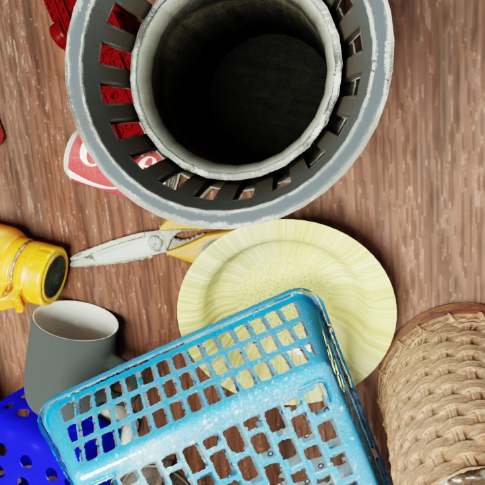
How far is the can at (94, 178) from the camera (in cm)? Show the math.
Opposite edges: (69, 137), (162, 160)
Real size: about 8.7 cm
Apparent size = sqrt((162 - 69)^2 + (160 - 137)^2) = 96 px
Focal length: about 620 px
Depth = focal length * real size / apparent size = 620 * 8.7 / 96 = 56.2 cm
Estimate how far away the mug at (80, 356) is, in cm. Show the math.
Opposite edges: (39, 306), (38, 412)
Real size: about 10.4 cm
Apparent size = sqrt((39 - 38)^2 + (412 - 306)^2) = 106 px
Depth = focal length * real size / apparent size = 620 * 10.4 / 106 = 60.8 cm
